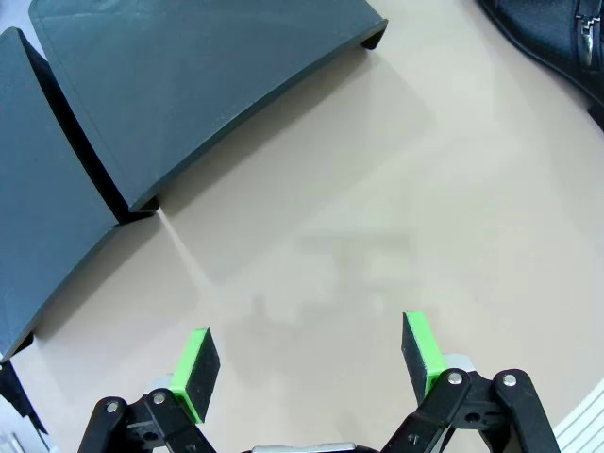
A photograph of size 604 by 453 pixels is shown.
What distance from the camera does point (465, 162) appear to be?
23.8 cm

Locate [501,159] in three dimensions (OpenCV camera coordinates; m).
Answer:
(0.152, -0.058, 0.233)

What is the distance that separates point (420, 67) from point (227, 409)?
319mm

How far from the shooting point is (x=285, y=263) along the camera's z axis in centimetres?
25.1

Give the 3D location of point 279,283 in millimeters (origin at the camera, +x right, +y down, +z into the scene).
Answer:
(-19, 37, 250)

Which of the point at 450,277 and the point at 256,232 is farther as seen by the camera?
the point at 256,232

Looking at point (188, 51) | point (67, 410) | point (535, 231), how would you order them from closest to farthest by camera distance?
point (188, 51) → point (535, 231) → point (67, 410)

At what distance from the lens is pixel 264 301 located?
0.822ft

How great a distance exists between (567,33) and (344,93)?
19.7cm

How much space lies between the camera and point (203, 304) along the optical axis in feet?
0.845

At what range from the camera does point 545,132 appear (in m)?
0.229

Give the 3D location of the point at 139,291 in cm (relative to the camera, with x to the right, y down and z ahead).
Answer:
(-14.3, 5.0, 26.8)

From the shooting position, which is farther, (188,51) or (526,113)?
(526,113)

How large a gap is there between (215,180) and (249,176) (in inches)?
1.13

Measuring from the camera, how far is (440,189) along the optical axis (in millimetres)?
239

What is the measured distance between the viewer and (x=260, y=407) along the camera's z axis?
9.58 inches

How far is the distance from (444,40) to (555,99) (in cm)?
11.3

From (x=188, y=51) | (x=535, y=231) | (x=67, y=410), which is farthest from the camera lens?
(x=67, y=410)

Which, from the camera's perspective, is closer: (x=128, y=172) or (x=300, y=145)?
(x=128, y=172)

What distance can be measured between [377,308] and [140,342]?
0.200 metres

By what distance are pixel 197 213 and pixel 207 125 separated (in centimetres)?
8.5

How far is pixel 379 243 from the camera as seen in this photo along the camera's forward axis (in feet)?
0.794

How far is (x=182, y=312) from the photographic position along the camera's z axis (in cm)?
26.0
